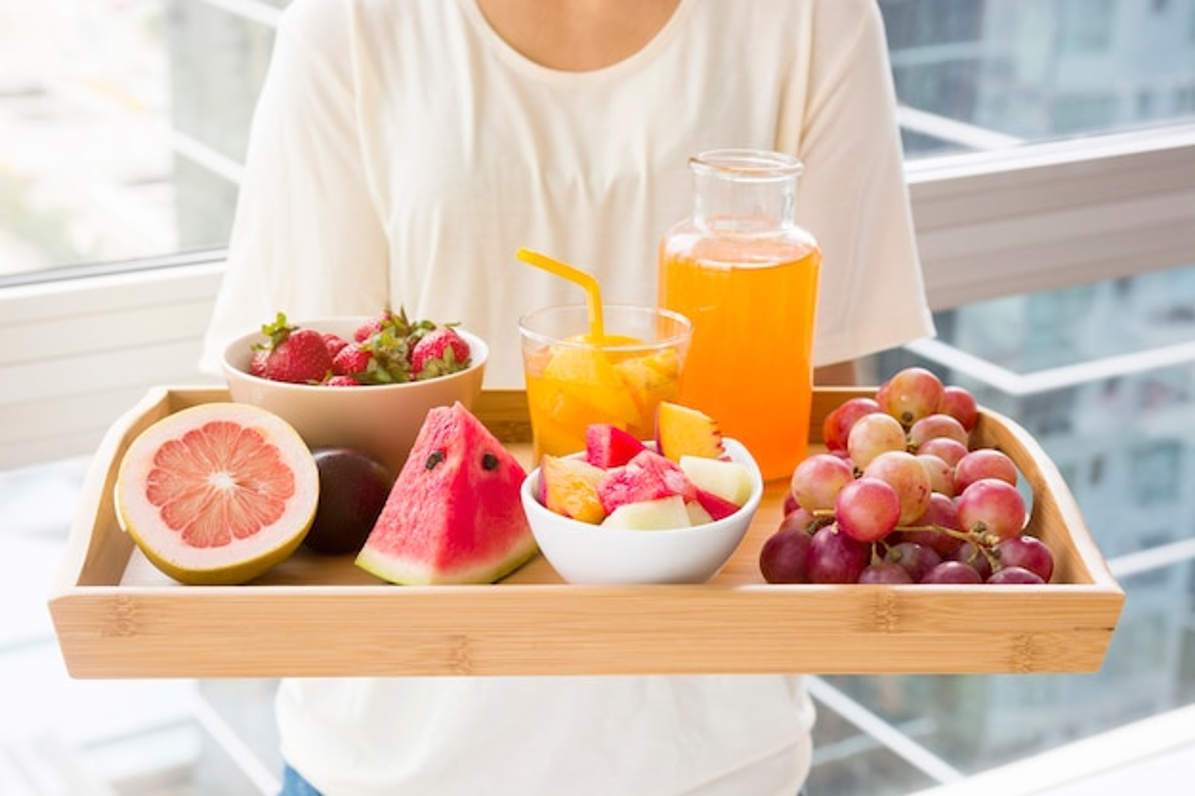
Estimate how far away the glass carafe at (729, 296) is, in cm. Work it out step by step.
Endpoints: (766, 150), (766, 480)
Real size ~ 17.6 cm
Apparent size = 480 - 150 = 330 px
Focal length ~ 2820 px
Distance from the camera = focal length * real size / apparent size = 2820 * 17.6 / 330 = 150.4 cm
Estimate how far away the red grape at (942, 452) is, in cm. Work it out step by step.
Endpoints: (923, 443), (964, 457)
Real size ~ 2.3 cm
Apparent size = sqrt((964 - 923)**2 + (457 - 443)**2) = 43 px
Distance from the camera = focal length * real size / apparent size = 2820 * 2.3 / 43 = 150.8 cm
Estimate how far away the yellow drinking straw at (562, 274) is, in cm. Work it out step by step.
Endpoints: (519, 248), (602, 343)
Real size ~ 6.6 cm
Apparent size = sqrt((602 - 519)**2 + (343 - 248)**2) = 126 px
Distance from the camera = focal length * real size / apparent size = 2820 * 6.6 / 126 = 147.7 cm
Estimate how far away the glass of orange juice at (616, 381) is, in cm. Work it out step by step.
Endpoints: (520, 340), (690, 340)
Real size ~ 8.9 cm
Apparent size = 690 - 520 = 170 px
Distance from the camera = focal length * real size / apparent size = 2820 * 8.9 / 170 = 147.6 cm
